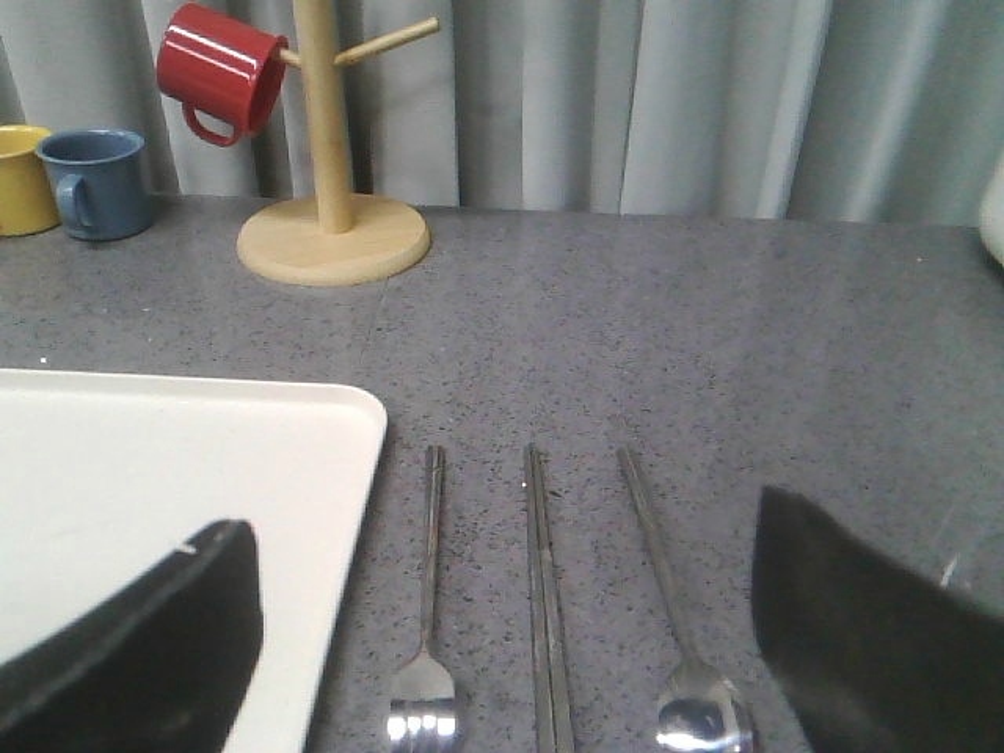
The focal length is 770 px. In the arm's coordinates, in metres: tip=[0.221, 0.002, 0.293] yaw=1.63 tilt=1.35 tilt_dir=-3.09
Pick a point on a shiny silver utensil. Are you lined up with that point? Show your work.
Shiny silver utensil: at (702, 709)
Spot straight below the gripper: below the picture
Offset right in the picture ≈ 0.071 m
Offset up in the picture ≈ 0.095 m
Picture right, in the arm's axes = (cos(yaw), sin(yaw)) = (cos(1.63), sin(1.63)) = (-0.059, 0.998)
Picture up, in the arm's axes = (-sin(yaw), cos(yaw)) = (-0.998, -0.059)
Move = offset right · picture right + offset up · picture up = 0.071 · (-0.059, 0.998) + 0.095 · (-0.998, -0.059) = (-0.099, 0.065) m
New position = tip + move = (0.221, 0.002) + (-0.099, 0.065) = (0.122, 0.067) m
Distance to move = √((-0.099)² + 0.065²) = 0.118 m
Lined up (within 0.02 m)? 0.118 ≥ 0.02, so no
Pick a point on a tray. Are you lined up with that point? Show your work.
Tray: at (120, 463)
Spot straight below the gripper: below the picture
Offset right in the picture ≈ -0.198 m
Offset up in the picture ≈ 0.222 m
Picture right, in the arm's axes = (cos(yaw), sin(yaw)) = (cos(1.63), sin(1.63)) = (-0.059, 0.998)
Picture up, in the arm's axes = (-sin(yaw), cos(yaw)) = (-0.998, -0.059)
Move = offset right · picture right + offset up · picture up = -0.198 · (-0.059, 0.998) + 0.222 · (-0.998, -0.059) = (-0.210, -0.211) m
New position = tip + move = (0.221, 0.002) + (-0.210, -0.211) = (0.011, -0.209) m
Distance to move = √((-0.210)² + (-0.211)²) = 0.298 m
Lined up (within 0.02 m)? 0.298 ≥ 0.02, so no
